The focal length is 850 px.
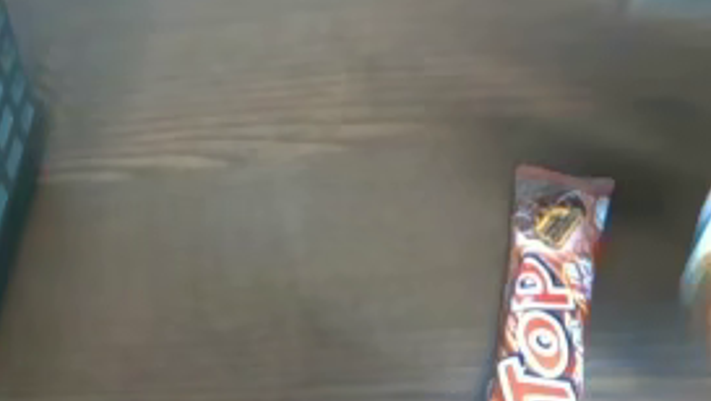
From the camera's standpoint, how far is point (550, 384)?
1.248ft

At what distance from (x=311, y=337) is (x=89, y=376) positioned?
0.374 ft

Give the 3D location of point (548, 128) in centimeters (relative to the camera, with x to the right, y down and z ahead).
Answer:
(11.2, -4.3, 51.3)

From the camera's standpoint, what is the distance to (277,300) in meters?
0.444

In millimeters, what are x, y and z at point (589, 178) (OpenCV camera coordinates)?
(129, -13, 488)

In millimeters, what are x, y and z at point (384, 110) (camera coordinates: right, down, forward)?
(16, -56, 532)

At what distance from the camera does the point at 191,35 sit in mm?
594

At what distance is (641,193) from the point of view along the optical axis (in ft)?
1.572

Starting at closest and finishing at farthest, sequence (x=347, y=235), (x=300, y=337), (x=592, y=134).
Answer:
(x=300, y=337)
(x=347, y=235)
(x=592, y=134)

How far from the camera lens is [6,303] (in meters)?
0.451

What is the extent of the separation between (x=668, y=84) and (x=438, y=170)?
0.506ft

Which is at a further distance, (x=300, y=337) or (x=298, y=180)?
(x=298, y=180)

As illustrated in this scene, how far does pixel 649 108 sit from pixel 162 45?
323mm

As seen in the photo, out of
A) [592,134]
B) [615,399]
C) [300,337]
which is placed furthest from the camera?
[592,134]

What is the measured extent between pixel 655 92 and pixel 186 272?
29.9 centimetres

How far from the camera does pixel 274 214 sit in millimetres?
483

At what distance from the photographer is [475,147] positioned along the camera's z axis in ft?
1.665

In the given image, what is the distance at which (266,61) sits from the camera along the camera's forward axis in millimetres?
569

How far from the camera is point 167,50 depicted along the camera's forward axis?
1.919 feet

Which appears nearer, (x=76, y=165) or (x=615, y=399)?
(x=615, y=399)

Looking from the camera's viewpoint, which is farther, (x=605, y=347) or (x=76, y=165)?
(x=76, y=165)

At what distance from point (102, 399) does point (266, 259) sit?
0.114 metres

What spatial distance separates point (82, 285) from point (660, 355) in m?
0.297
